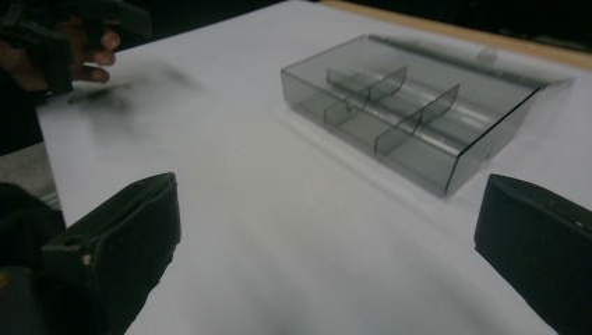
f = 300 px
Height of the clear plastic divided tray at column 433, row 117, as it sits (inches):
1.8
